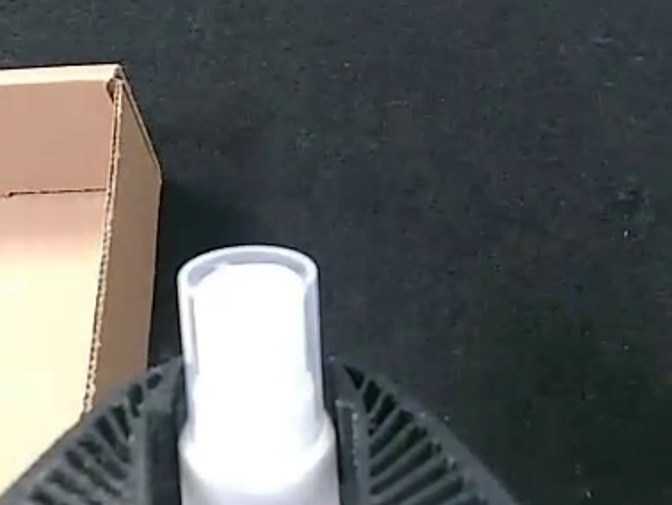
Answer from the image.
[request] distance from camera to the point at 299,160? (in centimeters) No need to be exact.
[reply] around 28 centimeters
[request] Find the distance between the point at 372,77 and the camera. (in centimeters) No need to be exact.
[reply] around 30 centimeters
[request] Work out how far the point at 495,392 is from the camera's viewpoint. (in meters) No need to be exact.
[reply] around 0.23 meters
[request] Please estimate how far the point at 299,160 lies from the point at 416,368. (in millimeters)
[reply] around 89 millimeters
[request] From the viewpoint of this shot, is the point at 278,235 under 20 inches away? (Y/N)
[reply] Y
